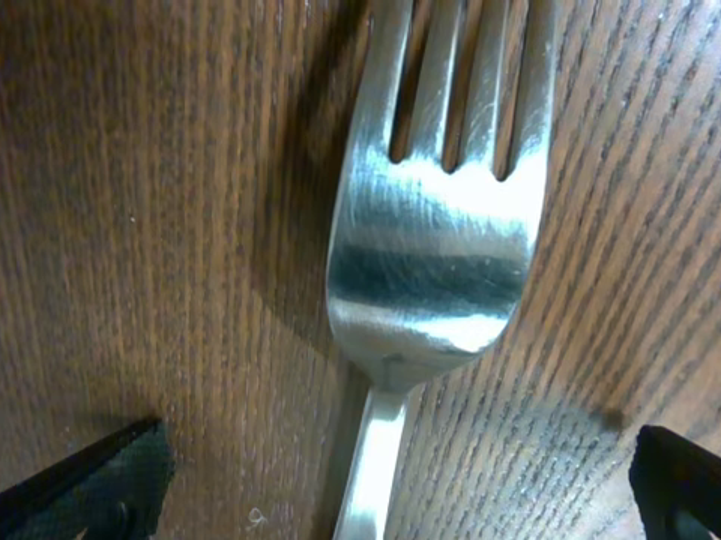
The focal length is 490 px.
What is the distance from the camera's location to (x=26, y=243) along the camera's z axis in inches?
3.21

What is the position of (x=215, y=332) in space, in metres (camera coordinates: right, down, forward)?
(-0.025, 0.011, 0.088)

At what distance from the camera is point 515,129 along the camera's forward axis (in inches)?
2.40

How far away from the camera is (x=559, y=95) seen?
0.225 feet

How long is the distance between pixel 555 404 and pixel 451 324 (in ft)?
0.14

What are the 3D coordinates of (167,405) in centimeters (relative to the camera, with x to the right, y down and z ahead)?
(-3.7, 2.6, 9.6)

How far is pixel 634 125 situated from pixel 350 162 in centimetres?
4.4

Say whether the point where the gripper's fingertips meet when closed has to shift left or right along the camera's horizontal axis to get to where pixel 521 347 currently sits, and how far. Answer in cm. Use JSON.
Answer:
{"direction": "right", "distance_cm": 2.3}

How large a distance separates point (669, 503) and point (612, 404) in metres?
0.02

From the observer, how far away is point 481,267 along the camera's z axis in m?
0.06

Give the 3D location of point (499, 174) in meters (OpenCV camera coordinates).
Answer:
(0.018, -0.012, 0.062)

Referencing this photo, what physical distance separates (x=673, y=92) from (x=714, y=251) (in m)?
0.03

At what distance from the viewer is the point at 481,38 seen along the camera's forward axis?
0.06 meters

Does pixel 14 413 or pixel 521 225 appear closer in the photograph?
pixel 521 225

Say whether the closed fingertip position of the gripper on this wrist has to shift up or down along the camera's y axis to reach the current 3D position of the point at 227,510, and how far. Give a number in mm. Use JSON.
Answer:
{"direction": "down", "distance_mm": 18}

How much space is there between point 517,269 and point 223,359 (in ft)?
0.18

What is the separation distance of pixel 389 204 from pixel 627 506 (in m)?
0.10

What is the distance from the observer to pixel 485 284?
0.06m

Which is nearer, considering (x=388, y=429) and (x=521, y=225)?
(x=521, y=225)

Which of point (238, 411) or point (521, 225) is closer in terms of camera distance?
point (521, 225)

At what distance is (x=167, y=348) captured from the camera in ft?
0.29

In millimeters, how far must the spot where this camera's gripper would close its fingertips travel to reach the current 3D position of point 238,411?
31

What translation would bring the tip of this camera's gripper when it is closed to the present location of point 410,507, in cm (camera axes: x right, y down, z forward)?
(0.4, 1.8, 1.3)

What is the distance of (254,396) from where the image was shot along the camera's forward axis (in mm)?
94

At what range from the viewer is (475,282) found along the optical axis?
64 mm
